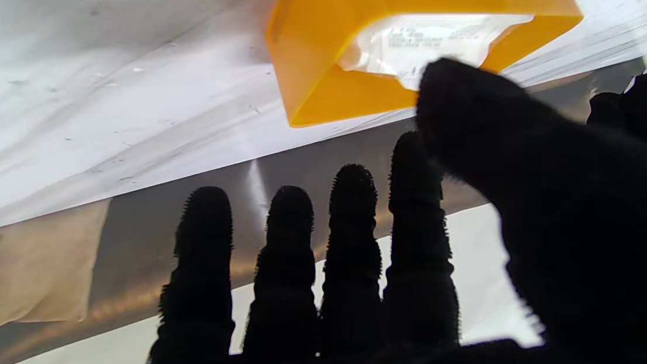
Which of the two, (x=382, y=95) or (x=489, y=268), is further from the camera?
(x=489, y=268)

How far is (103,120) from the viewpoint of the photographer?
24.2cm

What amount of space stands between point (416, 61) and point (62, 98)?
218 millimetres

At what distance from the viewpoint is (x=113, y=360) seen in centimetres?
40.7

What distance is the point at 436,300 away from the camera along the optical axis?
0.09 metres

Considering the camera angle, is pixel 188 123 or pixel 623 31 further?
pixel 623 31

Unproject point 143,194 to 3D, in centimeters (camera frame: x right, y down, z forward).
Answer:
(-25.8, 1.8, 46.8)

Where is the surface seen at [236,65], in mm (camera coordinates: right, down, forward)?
(-61, -82, 226)

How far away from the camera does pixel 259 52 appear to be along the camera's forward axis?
0.22 metres

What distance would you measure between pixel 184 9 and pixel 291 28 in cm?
5.4

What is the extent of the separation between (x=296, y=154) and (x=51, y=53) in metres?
0.38

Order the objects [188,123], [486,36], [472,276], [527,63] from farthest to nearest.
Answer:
[472,276] → [527,63] → [188,123] → [486,36]

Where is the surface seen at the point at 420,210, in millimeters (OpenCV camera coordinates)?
(32, 9, 103)

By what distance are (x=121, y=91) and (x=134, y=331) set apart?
1.128ft

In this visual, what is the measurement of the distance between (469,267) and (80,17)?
0.57 m

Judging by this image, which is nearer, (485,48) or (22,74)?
(22,74)

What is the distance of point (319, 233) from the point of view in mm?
493

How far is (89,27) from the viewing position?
0.500ft

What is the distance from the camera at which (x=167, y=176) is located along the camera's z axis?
1.442 ft

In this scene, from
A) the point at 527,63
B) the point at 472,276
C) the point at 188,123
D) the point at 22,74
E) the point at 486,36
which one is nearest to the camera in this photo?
the point at 22,74

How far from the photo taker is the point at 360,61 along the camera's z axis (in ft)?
0.59

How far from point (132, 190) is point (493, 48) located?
46.7 cm

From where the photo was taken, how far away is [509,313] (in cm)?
52.4
